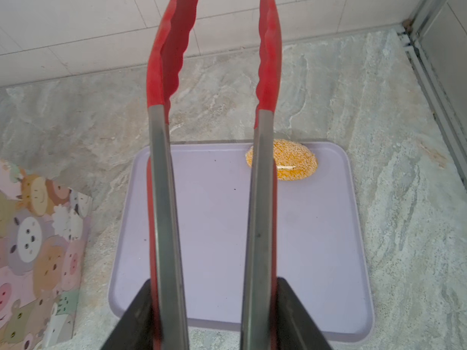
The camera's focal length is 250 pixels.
<question>Give the distance from the end effector fingertips to the seeded orange bun. [mm]</question>
<answer>~323 mm</answer>
<question>Is the lilac tray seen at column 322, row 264 on the left or right of the gripper as seen in the photo?</question>
<answer>right</answer>
<question>How far to go forward till I'm level with the lilac tray, in mm?</question>
<answer>~197 mm</answer>
